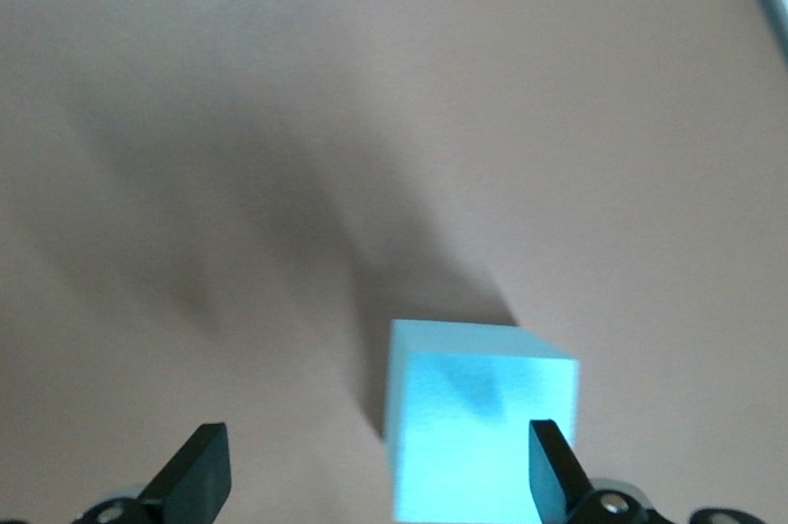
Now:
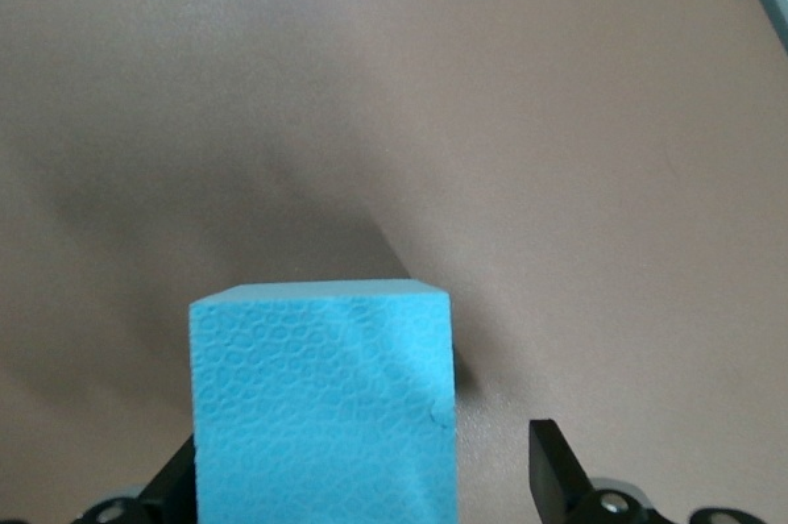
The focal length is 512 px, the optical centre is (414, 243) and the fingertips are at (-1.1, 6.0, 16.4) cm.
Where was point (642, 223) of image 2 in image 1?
[699, 287]
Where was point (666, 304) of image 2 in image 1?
[711, 352]
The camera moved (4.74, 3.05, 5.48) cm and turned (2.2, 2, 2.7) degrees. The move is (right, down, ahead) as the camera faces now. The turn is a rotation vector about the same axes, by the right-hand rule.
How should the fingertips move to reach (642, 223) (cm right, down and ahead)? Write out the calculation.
Match in image 1: (699, 287)
Lens distortion: small
With the camera's turn undone = (699, 287) rotated by (-2.2, -2, -2.7) degrees = (679, 293)
Parallax in y = 293 - 223 = 70 px
Pixels from centre = 293 - 243 = 50 px
Depth = (focal length * move down - pixels from centre * move ahead) / parallax = (512 * 3.05 - 50 * 5.48) / 70 = (1561.6 - 274) / 70 = 1287.6 / 70 = 18.4 cm
Right of the camera = (x - centre x) * depth / focal length = (642 - 414) * 18.4 / 512 = 8.2 cm
Down from the camera = (y - centre y) * depth / focal length = (223 - 243) * 18.4 / 512 = -0.7 cm
Offset = (right, down, depth) - fingertips = (8.2, -0.7, 18.4) - (-1.1, 6.0, 16.4) = (9.3, -6.7, 2.0) cm
If I closed now, would that point be between the fingertips? no
